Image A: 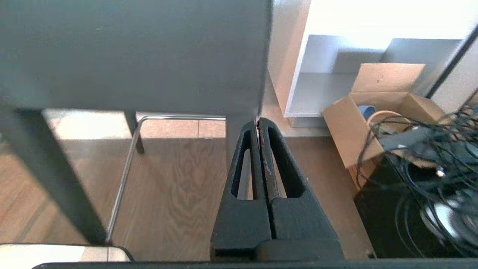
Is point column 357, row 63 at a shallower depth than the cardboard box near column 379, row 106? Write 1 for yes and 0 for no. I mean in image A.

0

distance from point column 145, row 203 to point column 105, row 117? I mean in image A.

about 52.3 centimeters

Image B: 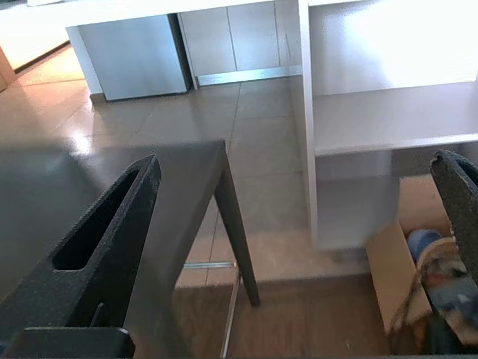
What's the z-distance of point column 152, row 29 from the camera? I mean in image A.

about 23.6 centimeters

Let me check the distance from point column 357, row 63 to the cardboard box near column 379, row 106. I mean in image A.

about 34.0 centimeters

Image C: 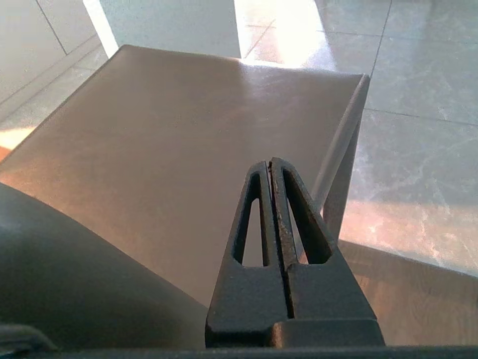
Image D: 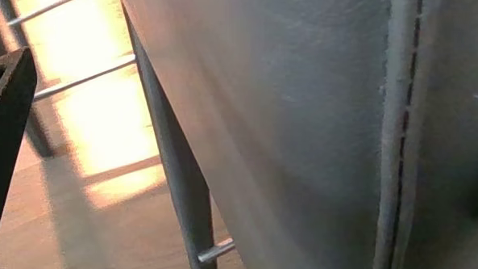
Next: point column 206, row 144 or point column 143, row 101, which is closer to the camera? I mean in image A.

point column 143, row 101

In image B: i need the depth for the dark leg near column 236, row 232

about 87.1 centimeters

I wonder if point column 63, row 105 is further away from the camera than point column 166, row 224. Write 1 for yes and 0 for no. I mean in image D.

1

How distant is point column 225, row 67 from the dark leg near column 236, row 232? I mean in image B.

about 199.0 centimeters

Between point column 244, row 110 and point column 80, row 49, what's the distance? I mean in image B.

about 128.9 centimeters

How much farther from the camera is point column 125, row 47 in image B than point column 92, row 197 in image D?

152.3 centimeters

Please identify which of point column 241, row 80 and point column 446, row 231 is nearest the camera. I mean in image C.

point column 241, row 80

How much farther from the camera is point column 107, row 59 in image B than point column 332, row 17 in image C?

82.5 centimeters

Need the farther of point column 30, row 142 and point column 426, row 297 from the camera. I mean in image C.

point column 426, row 297

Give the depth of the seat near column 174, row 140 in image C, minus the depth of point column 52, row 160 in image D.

-68.5 centimeters

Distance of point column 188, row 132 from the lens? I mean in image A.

about 106.0 centimeters

